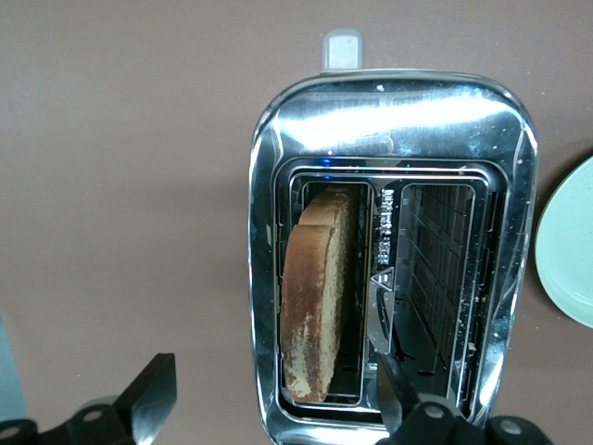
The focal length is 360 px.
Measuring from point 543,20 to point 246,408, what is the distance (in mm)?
516

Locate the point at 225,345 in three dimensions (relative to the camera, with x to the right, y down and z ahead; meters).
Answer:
(-0.089, 0.142, 0.429)

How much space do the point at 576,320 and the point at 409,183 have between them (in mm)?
309

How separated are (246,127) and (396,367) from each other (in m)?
0.289

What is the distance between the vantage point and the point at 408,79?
17.5cm

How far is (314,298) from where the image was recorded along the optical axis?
6.18 inches

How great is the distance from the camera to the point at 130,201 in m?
0.395

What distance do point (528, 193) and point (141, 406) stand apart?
0.197 m

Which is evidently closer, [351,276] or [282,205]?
[282,205]

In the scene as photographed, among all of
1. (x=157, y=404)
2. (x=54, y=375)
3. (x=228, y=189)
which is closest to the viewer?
(x=157, y=404)

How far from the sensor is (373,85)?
0.176m

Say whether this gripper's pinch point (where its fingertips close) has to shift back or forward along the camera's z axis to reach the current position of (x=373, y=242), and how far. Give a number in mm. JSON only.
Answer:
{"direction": "forward", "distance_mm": 31}

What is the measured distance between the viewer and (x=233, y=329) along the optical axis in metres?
0.422

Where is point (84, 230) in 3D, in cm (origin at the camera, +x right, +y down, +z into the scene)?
(-24.6, 0.5, 40.9)

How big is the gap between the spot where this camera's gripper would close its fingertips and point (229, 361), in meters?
0.298

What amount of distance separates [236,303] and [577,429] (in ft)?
1.379

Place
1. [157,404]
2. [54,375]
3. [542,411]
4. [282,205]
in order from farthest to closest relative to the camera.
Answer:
[54,375], [542,411], [282,205], [157,404]

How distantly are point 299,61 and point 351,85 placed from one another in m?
0.189

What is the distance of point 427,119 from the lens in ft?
0.574

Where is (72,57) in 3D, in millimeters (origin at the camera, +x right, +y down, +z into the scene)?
(-231, -171, 362)

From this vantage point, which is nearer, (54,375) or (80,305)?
(80,305)

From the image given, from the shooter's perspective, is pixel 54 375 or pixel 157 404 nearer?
pixel 157 404

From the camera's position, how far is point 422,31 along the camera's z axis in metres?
0.327

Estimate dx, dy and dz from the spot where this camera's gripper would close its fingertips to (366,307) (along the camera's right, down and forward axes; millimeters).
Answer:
(49, -15, 44)

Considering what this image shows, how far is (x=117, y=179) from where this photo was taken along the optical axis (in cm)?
39.0

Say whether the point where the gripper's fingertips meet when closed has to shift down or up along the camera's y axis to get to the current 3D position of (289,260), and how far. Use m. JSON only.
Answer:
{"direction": "up", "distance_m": 0.047}

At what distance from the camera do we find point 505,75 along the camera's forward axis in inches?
12.97
